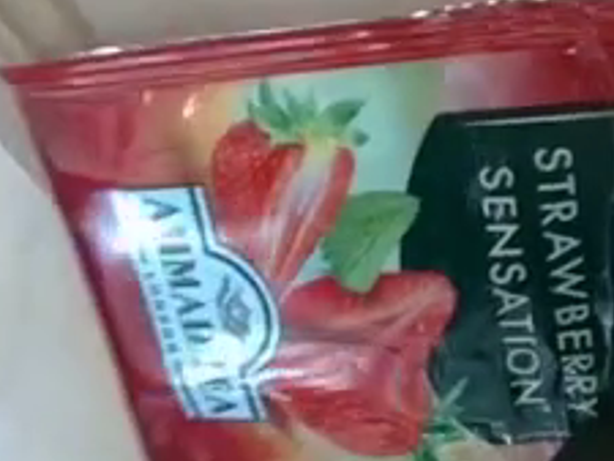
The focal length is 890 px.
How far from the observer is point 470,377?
107 millimetres

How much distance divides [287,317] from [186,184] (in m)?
0.020

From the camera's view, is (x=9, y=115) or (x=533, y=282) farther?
(x=9, y=115)

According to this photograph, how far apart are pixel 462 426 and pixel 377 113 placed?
4.0 centimetres

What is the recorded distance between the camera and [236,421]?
0.394 ft

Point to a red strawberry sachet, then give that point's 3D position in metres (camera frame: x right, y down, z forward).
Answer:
(372,268), at (0.008, 0.005, 0.107)

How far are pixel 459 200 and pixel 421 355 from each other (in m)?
0.021

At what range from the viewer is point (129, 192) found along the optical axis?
114 millimetres

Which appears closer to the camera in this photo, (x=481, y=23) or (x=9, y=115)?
(x=481, y=23)

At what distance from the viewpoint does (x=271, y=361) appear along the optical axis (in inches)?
4.54

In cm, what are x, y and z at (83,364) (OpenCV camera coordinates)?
(-3.0, 1.9, 13.4)

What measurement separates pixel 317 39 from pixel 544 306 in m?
0.039

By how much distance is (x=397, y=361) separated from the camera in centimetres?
11.0

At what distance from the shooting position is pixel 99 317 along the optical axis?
122mm

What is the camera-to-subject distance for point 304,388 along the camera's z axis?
0.115m

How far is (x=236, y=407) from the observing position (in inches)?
4.69

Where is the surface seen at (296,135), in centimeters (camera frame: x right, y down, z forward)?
(-0.1, -1.1, 10.5)
